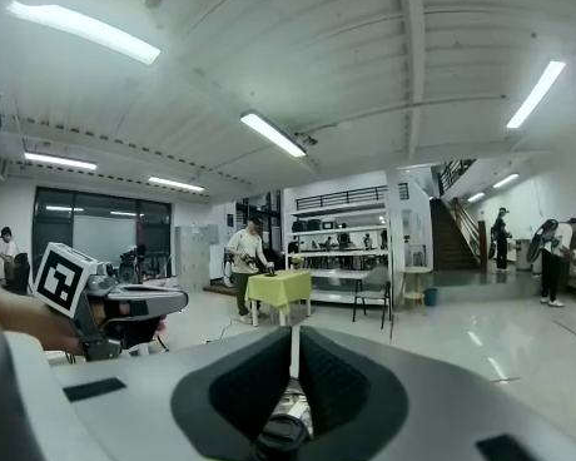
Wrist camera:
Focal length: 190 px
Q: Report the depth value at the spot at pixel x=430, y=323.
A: It's roughly 7 feet from the lens.
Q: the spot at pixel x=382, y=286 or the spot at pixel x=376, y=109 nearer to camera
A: Pretty sure it's the spot at pixel x=376, y=109.
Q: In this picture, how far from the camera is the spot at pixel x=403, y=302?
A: Somewhere near 9 feet.
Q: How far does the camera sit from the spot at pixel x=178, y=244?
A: 16 feet from the camera.
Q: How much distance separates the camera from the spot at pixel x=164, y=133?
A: Roughly 8 feet from the viewpoint.
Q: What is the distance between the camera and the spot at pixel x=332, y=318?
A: Looks like 9 feet.
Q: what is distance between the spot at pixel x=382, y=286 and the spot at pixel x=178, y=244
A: About 16 feet.
